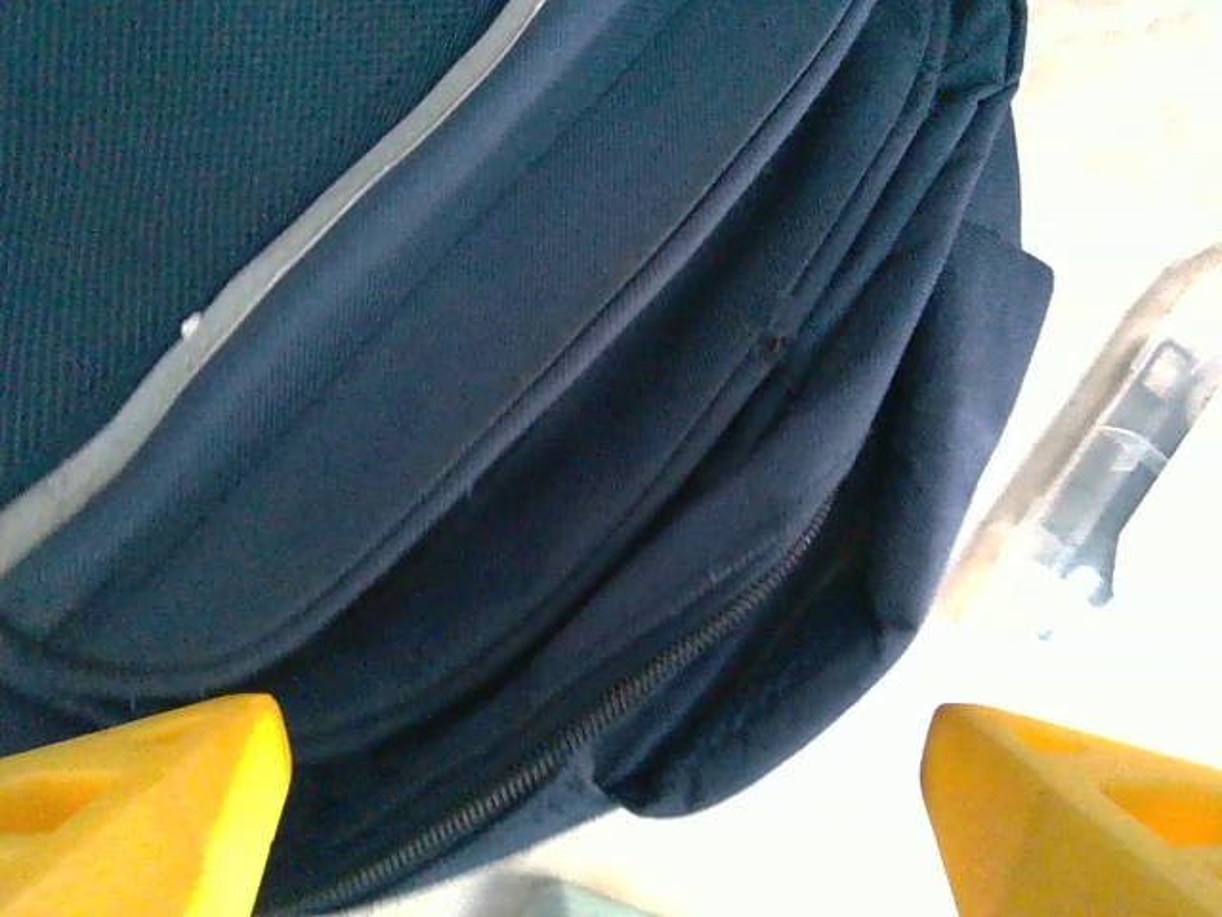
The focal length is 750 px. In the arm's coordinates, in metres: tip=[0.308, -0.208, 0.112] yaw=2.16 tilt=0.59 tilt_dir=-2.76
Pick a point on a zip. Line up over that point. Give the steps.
Zip: pixel (631, 698)
Going straight down, the gripper lands at: (573, 686)
Offset right in the picture ≈ 0.010 m
Offset up in the picture ≈ -0.002 m
Picture right, in the arm's axes = (cos(yaw), sin(yaw)) = (cos(2.16), sin(2.16)) = (-0.556, 0.831)
Picture up, in the arm's axes = (-sin(yaw), cos(yaw)) = (-0.831, -0.556)
Move = offset right × picture right + offset up × picture up = 0.010 × (-0.556, 0.831) + (-0.002) × (-0.831, -0.556) = (-0.004, 0.009) m
Target = tip + move = (0.308, -0.208) + (-0.004, 0.009) = (0.304, -0.199) m
Length of the move = √((-0.004)² + 0.009²) = 0.010 m
Lined up already (within 0.02 m)? 0.010 < 0.02, so yes
